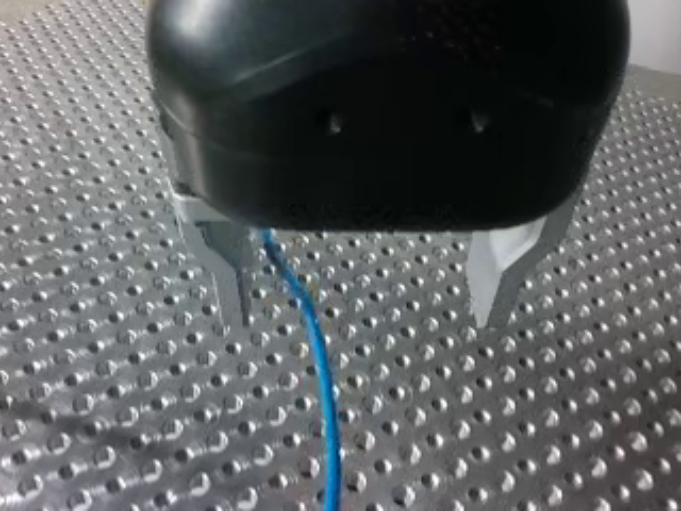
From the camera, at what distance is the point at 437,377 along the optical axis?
1.024ft

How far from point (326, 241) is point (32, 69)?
0.28 m

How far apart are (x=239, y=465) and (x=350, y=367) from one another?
0.07 meters

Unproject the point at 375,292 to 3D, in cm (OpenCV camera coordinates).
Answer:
(1.9, 2.0, 35.1)

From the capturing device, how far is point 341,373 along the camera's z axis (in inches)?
12.00

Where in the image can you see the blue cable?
(318, 363)

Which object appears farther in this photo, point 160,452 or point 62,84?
point 62,84

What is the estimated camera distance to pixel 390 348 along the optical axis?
1.058ft

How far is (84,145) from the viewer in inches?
16.36

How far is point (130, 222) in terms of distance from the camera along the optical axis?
365 millimetres

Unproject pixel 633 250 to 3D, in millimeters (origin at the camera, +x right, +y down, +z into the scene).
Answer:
(182, -3, 414)

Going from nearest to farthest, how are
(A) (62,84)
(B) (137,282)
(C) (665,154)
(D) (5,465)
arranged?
(D) (5,465), (B) (137,282), (A) (62,84), (C) (665,154)

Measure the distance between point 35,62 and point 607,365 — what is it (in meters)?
0.45

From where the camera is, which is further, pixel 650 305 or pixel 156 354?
pixel 650 305

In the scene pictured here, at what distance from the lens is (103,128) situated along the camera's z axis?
43.4 cm

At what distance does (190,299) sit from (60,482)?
11.0cm

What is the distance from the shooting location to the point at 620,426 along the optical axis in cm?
30.6

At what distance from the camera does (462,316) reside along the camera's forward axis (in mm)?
347
